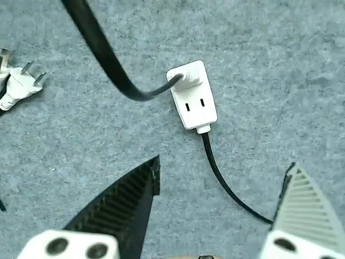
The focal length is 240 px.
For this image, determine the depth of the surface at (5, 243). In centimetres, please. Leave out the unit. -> 25.9
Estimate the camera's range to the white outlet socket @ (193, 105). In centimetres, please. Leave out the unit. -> 19.1
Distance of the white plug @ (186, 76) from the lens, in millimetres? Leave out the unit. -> 171
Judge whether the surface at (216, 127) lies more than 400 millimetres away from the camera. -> no
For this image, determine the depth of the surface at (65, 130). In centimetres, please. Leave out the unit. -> 21.8
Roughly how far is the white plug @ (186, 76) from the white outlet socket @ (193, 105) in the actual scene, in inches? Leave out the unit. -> 1.1
